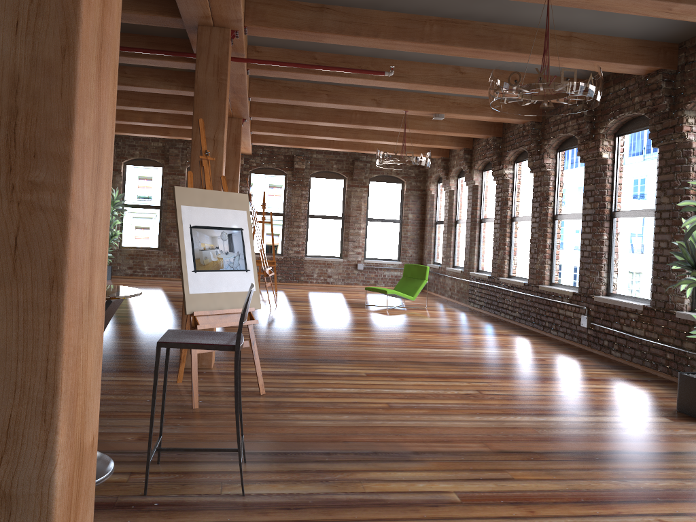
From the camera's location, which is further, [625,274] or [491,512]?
[625,274]

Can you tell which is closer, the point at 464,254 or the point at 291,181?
the point at 464,254

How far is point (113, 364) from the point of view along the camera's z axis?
5396 millimetres

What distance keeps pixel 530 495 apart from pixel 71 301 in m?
2.70

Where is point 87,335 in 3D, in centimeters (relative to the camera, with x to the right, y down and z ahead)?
(-53, 21, 122)

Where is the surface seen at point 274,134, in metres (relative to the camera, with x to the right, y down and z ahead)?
(-1.40, -1.88, 11.46)

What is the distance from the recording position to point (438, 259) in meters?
14.5

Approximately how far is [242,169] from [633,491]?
12296mm

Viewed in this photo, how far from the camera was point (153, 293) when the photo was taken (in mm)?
11263

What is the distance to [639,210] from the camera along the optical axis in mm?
6938

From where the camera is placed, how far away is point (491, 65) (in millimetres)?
7201

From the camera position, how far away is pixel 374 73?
6470mm

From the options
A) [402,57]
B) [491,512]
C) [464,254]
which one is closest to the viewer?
[491,512]

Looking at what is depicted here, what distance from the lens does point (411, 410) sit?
4439 mm

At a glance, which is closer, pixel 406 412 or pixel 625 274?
pixel 406 412

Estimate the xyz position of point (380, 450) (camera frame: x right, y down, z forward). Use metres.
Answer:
(0.20, 1.29, 3.58)

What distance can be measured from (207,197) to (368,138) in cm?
725

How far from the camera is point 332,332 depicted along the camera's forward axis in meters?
7.81

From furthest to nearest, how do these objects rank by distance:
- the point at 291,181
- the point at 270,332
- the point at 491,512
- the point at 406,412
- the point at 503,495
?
1. the point at 291,181
2. the point at 270,332
3. the point at 406,412
4. the point at 503,495
5. the point at 491,512

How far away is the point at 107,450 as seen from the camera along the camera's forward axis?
3.35m

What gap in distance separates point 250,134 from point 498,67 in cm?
776

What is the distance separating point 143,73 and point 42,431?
783 centimetres

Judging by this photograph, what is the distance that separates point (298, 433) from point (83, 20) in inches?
125
